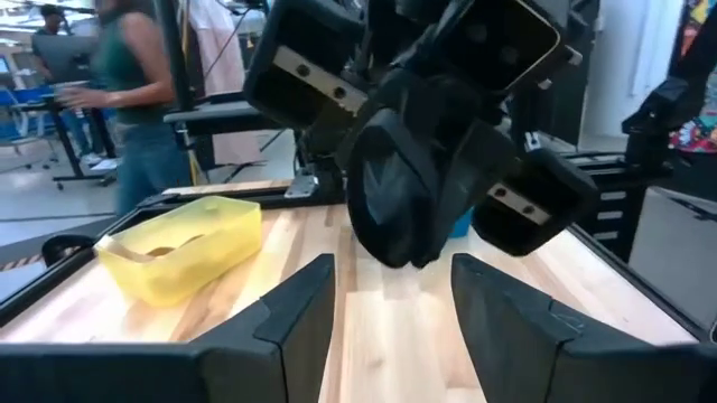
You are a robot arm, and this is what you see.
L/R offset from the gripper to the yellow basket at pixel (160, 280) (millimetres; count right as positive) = -246
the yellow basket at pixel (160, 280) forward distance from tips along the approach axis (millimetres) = 268
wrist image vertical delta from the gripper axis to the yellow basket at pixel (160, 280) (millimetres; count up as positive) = -171
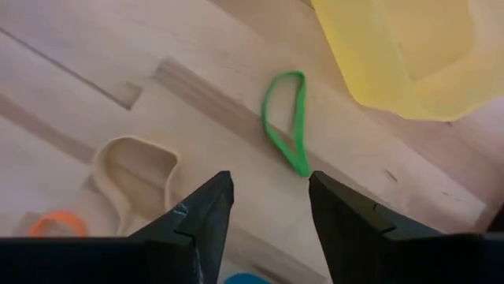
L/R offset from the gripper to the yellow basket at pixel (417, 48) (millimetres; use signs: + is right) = +110
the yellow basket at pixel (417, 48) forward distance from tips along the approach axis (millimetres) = 100
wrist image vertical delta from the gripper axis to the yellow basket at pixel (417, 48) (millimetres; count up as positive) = +53
